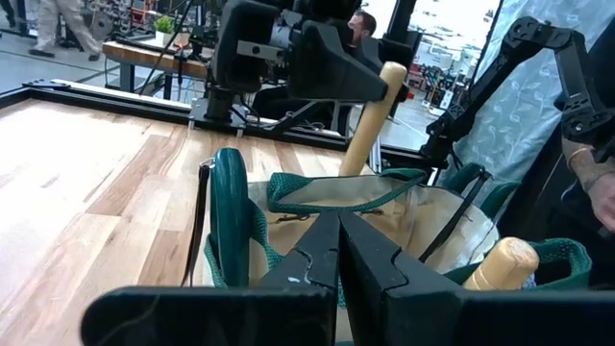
<question>Tell me the distance between the wooden handle at (504, 264) and point (252, 330).</question>
<answer>0.128 metres</answer>
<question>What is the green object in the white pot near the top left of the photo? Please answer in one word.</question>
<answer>Plant</answer>
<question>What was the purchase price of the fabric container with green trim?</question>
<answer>The photo cannot show its price.</answer>
<question>farther from camera: the wooden handle at (504, 264) or point (61, 117)?</question>
<answer>point (61, 117)</answer>
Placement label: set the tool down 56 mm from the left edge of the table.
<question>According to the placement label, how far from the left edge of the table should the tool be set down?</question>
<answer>The label states that the tool should be set down 56 mm from the left edge of the table.</answer>
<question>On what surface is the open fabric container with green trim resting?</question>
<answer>The fabric container is resting on a wooden tabletop.</answer>
